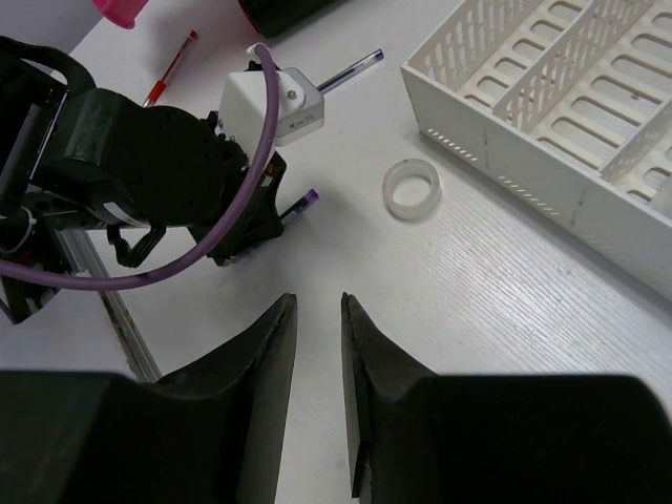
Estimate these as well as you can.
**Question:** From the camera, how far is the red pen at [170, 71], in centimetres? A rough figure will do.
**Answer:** Approximately 56 cm.

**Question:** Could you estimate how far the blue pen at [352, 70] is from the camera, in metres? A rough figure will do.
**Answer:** 0.44 m.

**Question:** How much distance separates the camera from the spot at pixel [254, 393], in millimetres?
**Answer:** Somewhere near 83 mm.

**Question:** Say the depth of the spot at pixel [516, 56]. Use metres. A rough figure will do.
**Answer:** Its depth is about 0.37 m.

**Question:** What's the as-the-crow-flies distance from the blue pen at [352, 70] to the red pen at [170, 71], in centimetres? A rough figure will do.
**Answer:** Close to 28 cm.

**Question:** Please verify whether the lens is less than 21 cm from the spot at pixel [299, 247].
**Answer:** no

